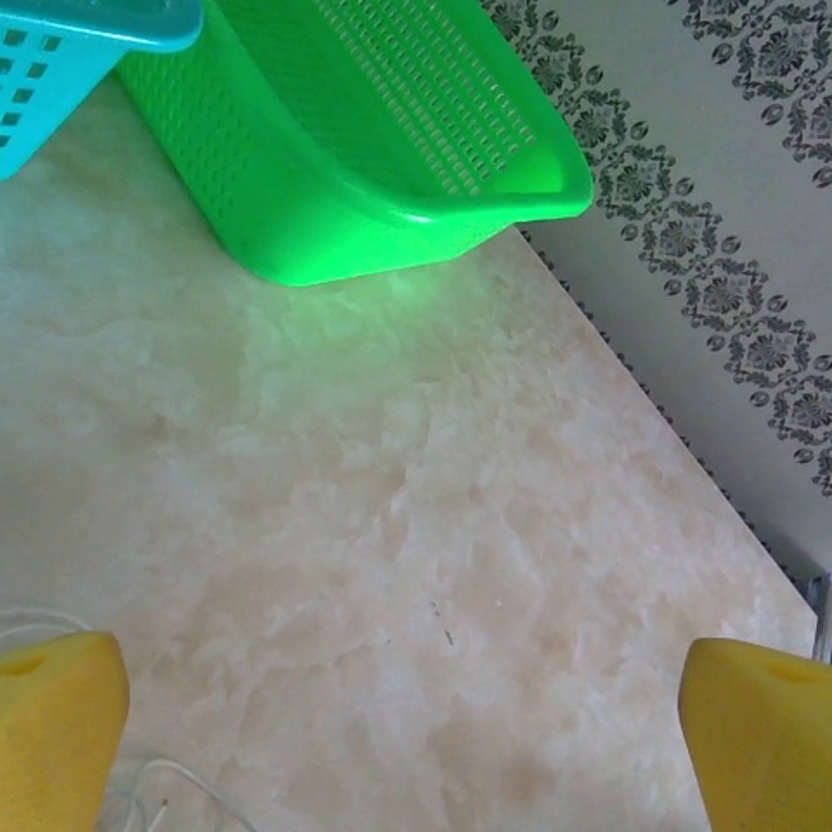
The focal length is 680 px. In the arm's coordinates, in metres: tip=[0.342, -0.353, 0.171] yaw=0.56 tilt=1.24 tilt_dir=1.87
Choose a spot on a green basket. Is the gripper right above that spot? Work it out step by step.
Green basket: at (345, 137)
Going straight down, the gripper lands at: (72, 829)
Gap right in the picture ≈ 0.048 m
Gap up in the picture ≈ 0.406 m
Picture right, in the arm's axes = (cos(yaw), sin(yaw)) = (cos(0.56), sin(0.56)) = (0.847, 0.531)
Picture up, in the arm's axes = (-sin(yaw), cos(yaw)) = (-0.531, 0.847)
Move = gap right * picture right + gap up * picture up = 0.048 * (0.847, 0.531) + 0.406 * (-0.531, 0.847) = (-0.175, 0.369) m
Target = tip + move = (0.342, -0.353) + (-0.175, 0.369) = (0.167, 0.016) m
Distance to move = sqrt((-0.175)^2 + 0.369^2) = 0.408 m
Lined up (within 0.02 m)? 0.408 >= 0.02, so no
